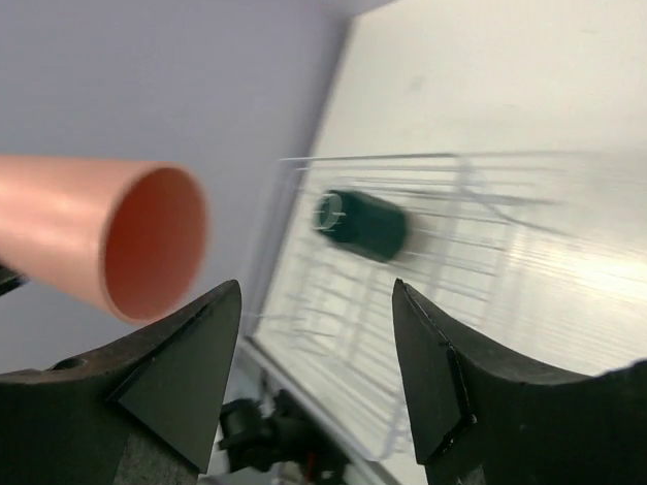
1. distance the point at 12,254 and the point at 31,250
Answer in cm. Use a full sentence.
A straight line from the point at 12,254 to the point at 31,250 would be 1.9 centimeters long.
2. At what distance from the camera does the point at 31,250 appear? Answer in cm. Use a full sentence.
Looking through the camera, the point at 31,250 is about 19.4 centimeters away.
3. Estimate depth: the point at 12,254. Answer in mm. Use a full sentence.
The point at 12,254 appears at a camera distance of 203 millimeters.
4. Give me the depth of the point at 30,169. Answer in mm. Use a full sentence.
From the lens, the point at 30,169 is about 203 millimeters away.
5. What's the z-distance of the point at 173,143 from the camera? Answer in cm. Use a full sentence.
The range from the camera to the point at 173,143 is 73.6 centimeters.
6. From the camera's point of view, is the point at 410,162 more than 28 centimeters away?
yes
